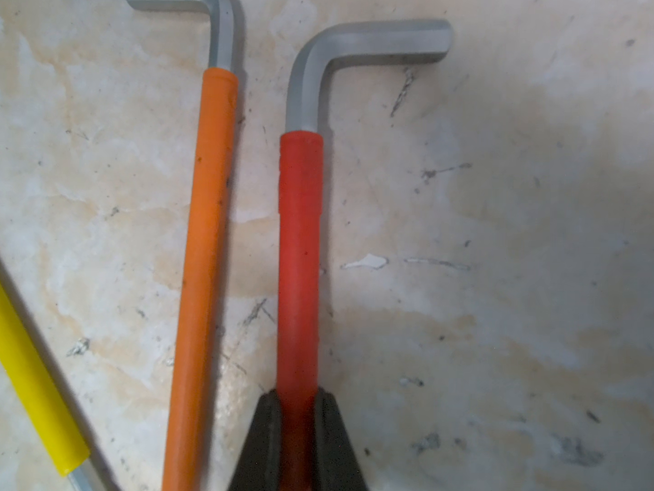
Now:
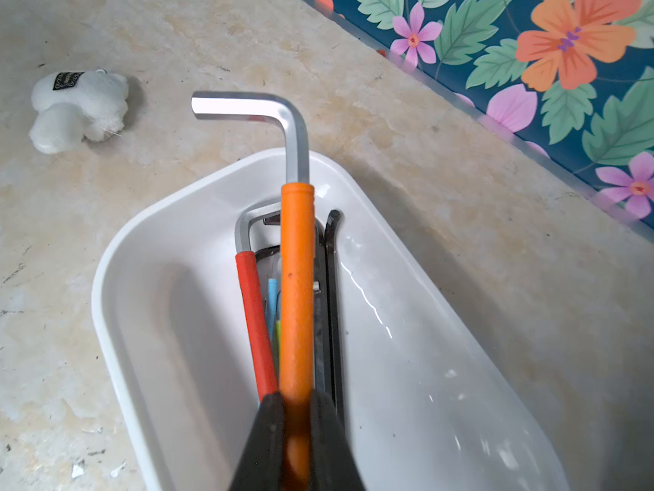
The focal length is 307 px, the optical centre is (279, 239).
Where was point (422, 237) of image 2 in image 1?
out of view
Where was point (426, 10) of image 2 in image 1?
out of view
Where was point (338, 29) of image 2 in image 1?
out of view
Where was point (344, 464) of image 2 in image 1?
on the gripper
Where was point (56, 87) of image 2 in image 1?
out of view
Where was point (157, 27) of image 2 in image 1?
out of view
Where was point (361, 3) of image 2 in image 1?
out of view
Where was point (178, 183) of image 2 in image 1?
out of view
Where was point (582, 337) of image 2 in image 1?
out of view
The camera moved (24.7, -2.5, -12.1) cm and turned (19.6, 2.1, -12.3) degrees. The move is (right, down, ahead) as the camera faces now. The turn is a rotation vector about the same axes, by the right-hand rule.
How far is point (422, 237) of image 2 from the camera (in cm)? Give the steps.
Same point in image 1: out of view, so can't triangulate
Depth by eye: about 25.2 cm
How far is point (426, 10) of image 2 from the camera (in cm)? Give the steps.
Same point in image 1: out of view, so can't triangulate
Depth by eye: about 30.0 cm
